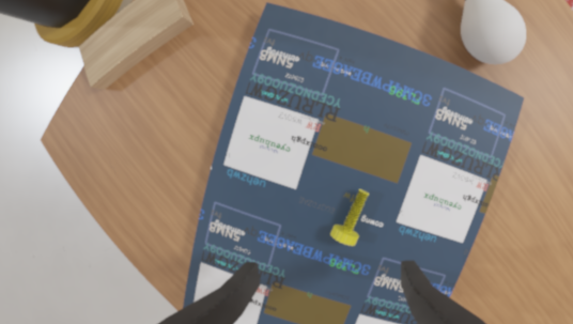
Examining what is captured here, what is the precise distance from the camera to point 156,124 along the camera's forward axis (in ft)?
0.679

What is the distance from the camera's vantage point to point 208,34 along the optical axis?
19.7cm

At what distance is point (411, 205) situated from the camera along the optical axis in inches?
6.83

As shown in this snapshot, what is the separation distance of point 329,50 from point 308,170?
6.6 centimetres

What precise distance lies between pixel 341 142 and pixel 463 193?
74 millimetres

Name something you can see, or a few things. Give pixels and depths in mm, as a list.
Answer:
- book (313, 164): 180 mm
- bolt (346, 230): 171 mm
- block (135, 33): 187 mm
- bulb (489, 20): 138 mm

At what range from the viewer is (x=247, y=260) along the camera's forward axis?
0.626 ft

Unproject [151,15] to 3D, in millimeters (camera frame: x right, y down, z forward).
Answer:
(-86, -89, 185)

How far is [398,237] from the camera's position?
0.176m

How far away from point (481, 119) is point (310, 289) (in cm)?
13.9

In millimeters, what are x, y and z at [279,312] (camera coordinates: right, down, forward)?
(-7, 91, 191)

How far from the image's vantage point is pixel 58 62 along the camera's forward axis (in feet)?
0.718

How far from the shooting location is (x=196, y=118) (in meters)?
0.202

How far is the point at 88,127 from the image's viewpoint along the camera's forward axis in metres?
0.216
